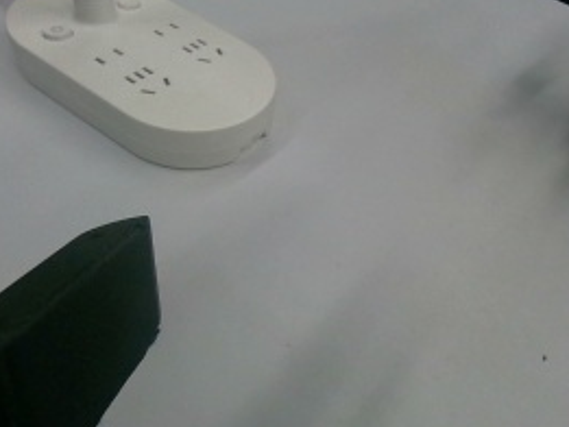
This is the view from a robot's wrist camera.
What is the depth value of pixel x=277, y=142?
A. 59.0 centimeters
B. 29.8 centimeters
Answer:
B
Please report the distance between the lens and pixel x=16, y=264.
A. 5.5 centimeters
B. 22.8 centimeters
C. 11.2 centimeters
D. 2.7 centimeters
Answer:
B
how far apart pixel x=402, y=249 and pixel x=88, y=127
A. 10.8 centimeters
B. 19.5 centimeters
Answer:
B
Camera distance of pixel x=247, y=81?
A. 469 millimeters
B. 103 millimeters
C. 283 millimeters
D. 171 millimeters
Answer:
C
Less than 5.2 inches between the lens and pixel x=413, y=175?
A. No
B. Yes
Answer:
A
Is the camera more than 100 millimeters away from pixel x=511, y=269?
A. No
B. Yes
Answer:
B
